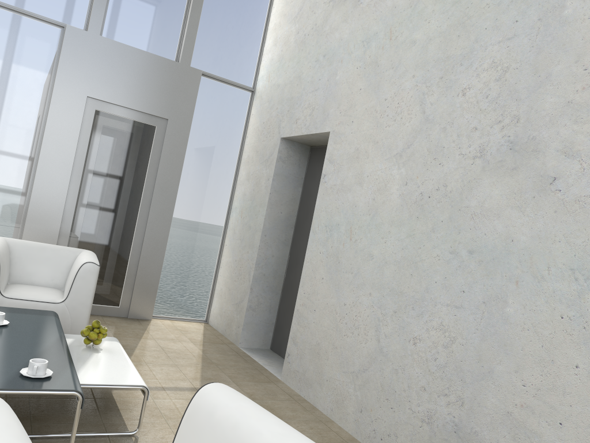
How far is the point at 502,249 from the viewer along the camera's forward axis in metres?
2.60

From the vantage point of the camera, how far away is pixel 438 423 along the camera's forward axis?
9.04 ft

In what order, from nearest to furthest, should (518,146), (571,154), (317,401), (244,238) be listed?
(571,154) < (518,146) < (317,401) < (244,238)

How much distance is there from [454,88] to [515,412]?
184 cm

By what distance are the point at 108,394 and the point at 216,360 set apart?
131 centimetres

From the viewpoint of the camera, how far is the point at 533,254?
8.04 feet

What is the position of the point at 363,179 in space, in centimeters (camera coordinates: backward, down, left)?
(-374, -31, -50)

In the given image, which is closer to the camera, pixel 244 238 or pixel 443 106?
pixel 443 106

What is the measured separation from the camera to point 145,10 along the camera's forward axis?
17.1ft

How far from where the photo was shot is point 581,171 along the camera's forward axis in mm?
2318

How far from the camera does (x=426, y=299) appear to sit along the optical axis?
299 centimetres

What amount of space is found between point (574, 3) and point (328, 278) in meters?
2.33

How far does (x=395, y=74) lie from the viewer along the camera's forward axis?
3.63 m

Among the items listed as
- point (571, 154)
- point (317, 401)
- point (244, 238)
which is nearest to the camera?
point (571, 154)

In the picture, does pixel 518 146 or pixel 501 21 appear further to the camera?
pixel 501 21

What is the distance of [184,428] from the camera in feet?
5.27

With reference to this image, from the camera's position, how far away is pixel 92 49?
4902 millimetres

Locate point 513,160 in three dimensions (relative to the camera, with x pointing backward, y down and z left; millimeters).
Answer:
(-2647, -318, -1130)

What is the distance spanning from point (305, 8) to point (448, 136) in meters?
2.71

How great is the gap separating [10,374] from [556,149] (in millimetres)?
2694

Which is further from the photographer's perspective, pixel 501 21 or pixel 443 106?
pixel 443 106

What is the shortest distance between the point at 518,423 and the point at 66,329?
3.10 meters

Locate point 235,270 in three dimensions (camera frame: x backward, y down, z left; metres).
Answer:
(-5.41, 0.52, 0.63)
